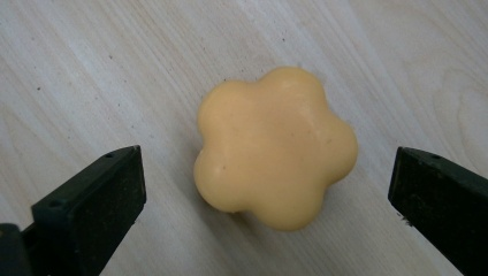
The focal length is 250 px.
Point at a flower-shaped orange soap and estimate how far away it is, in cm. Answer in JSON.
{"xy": [274, 145], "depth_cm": 9.2}
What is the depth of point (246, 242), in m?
0.122
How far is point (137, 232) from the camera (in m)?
0.120
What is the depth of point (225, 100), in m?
0.094
